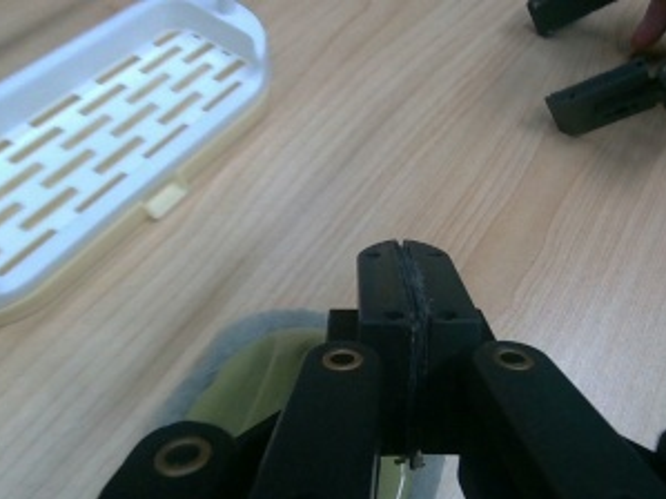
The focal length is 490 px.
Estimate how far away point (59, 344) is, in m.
0.162
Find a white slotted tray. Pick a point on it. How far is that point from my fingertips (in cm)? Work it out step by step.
Where the fingertips would meet: at (395, 299), depth: about 11.4 cm
White slotted tray: at (21, 183), depth: about 17.5 cm
Forward = object depth - fingertip depth = 17.5 - 11.4 = 6.1 cm
Right of the fingertips: about -13.1 cm
Down from the fingertips: about -3.8 cm
Total distance = sqrt(forward^2 + right^2 + down^2) = sqrt(6.1^2 + (-13.1)^2 + (-3.8)^2) = 14.9 cm
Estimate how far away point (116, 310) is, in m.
0.169
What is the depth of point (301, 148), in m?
0.209
